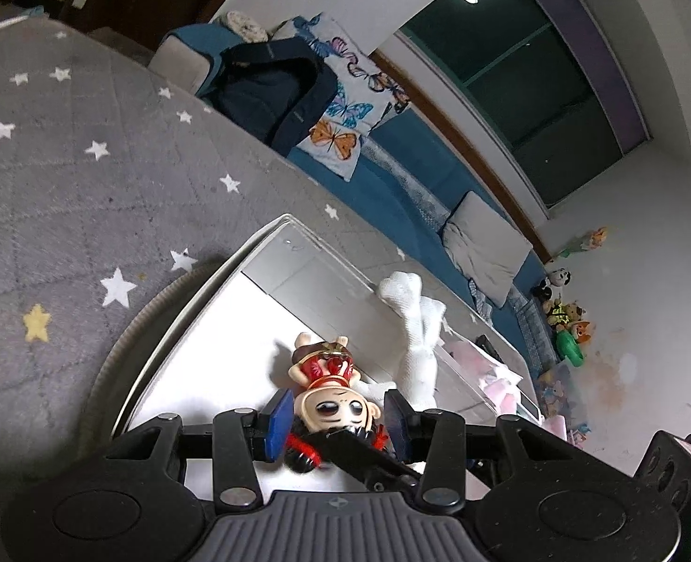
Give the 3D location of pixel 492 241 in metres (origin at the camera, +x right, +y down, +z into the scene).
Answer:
(0.860, -0.243, 1.908)

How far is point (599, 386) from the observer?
170.0 centimetres

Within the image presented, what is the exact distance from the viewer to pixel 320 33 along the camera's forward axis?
1.240 meters

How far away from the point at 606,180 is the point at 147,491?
341.4 cm

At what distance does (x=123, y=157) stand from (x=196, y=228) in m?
0.099

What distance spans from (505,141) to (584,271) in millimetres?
1170

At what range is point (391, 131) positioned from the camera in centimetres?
162.6

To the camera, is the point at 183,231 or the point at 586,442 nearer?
the point at 183,231

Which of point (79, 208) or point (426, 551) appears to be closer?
point (426, 551)

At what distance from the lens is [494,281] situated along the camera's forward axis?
6.390 ft

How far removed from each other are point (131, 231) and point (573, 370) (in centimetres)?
228.0

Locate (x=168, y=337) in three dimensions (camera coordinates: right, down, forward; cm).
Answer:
(-7.4, 2.2, 13.1)

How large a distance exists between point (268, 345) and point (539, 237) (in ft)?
9.476

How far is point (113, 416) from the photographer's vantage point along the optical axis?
0.484ft

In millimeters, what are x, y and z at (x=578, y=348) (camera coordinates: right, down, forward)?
(1549, 412, 1902)

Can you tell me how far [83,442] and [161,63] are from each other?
1.091m

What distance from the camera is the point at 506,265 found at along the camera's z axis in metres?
1.973

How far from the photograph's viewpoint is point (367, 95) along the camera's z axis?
1.345 m

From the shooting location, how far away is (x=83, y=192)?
201 mm

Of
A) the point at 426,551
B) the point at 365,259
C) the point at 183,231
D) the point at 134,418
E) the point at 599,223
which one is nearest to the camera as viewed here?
the point at 426,551

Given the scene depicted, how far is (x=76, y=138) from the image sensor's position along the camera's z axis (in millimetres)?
215

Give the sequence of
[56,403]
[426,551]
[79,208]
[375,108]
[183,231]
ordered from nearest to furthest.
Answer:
[426,551]
[56,403]
[79,208]
[183,231]
[375,108]

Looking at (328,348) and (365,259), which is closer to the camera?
(328,348)
